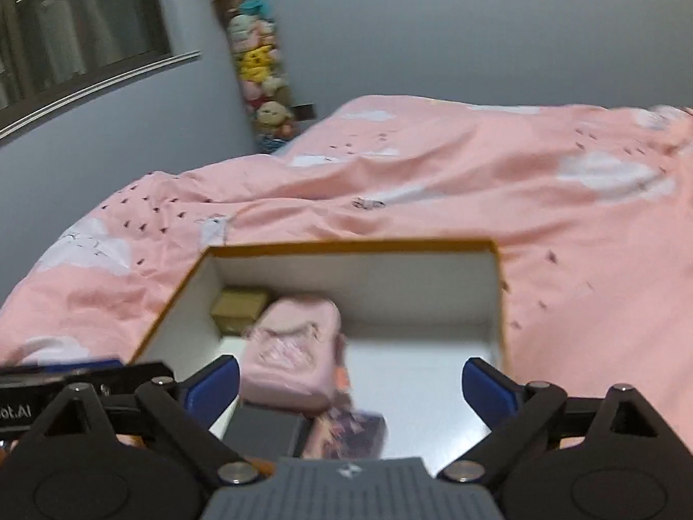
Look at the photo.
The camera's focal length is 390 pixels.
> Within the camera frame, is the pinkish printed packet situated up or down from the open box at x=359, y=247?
down
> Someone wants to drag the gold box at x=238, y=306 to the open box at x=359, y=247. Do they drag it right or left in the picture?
right
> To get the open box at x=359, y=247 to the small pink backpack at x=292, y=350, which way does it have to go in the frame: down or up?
down
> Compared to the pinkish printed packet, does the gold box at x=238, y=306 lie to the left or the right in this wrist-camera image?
left
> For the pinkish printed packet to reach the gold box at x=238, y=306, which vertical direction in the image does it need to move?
up
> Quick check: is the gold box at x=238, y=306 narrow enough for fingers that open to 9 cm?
Yep.
